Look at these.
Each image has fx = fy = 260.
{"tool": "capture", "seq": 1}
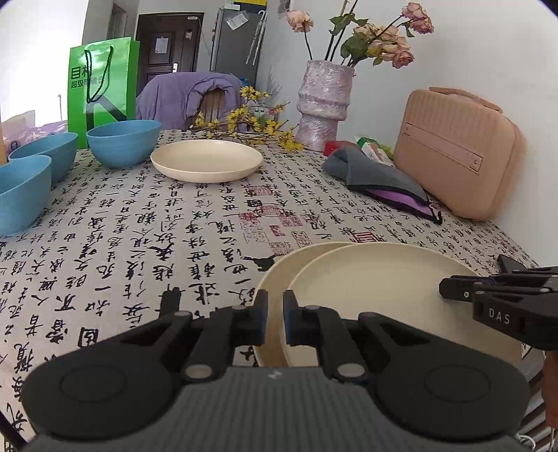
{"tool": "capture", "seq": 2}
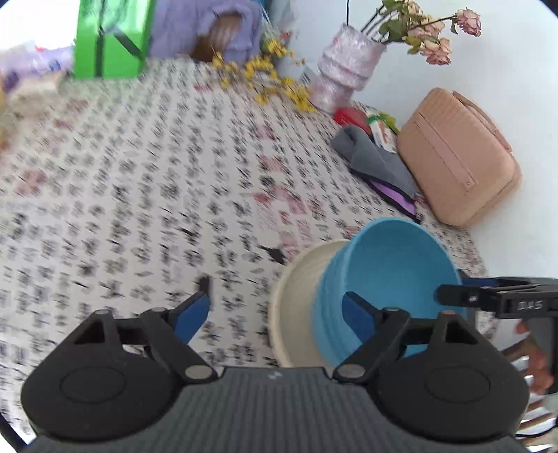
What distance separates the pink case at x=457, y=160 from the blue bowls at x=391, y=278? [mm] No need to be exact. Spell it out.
Three hundred eighty-eight millimetres
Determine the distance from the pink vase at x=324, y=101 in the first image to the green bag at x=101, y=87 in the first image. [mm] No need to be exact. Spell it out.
Five hundred thirty millimetres
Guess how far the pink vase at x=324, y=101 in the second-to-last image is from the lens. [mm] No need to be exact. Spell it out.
Five hundred fifty-nine millimetres
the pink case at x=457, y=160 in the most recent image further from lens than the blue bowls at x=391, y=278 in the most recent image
Yes
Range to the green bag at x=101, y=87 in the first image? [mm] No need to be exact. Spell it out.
Four hundred twenty-five millimetres
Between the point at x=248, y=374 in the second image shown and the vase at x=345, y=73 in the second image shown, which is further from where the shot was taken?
The vase at x=345, y=73 in the second image shown
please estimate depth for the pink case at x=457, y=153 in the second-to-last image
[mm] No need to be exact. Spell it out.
Four hundred three millimetres
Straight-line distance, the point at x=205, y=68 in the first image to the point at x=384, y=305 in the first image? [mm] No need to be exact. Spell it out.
Four thousand seven hundred sixty-three millimetres
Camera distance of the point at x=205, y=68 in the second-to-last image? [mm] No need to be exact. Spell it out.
Three thousand seven hundred fifty-two millimetres
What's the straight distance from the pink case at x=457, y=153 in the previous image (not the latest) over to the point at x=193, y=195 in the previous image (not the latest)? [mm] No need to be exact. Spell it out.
Four hundred eighty-three millimetres
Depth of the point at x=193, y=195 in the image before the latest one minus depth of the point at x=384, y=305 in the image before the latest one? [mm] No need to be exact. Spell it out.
One hundred forty-two millimetres
